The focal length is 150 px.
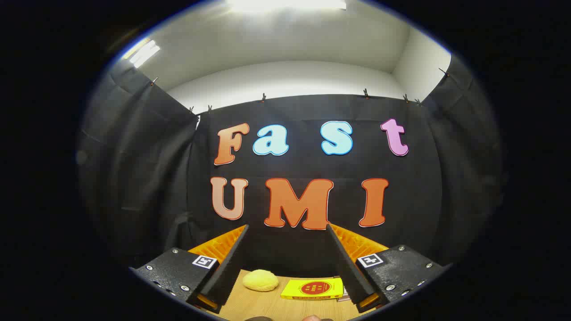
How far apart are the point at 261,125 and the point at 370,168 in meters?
0.781

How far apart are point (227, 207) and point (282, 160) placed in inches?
20.42

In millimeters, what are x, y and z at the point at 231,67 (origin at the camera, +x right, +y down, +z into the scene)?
(-1141, -2201, 2057)

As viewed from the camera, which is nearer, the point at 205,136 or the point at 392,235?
the point at 392,235

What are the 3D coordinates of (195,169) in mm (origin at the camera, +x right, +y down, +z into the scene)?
(-789, 27, 1042)

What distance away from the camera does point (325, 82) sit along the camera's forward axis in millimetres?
1616

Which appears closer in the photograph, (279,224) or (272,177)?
(279,224)

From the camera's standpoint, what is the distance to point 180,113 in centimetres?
104.2

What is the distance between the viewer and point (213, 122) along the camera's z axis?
1169 mm

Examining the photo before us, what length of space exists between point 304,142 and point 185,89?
11.075ft

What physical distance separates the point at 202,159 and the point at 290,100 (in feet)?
2.945

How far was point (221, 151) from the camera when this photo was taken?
1.029m

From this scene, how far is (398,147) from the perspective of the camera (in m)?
0.717

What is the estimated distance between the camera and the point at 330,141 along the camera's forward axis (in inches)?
32.82

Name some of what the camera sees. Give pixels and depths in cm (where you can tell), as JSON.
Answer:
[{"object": "flat yellow packet", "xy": [312, 288]}, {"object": "cloth wall", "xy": [304, 249], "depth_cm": 68.3}, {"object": "table", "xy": [267, 305]}]

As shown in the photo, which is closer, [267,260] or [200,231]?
[267,260]

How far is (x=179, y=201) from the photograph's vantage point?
888 mm

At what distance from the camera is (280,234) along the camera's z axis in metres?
0.743
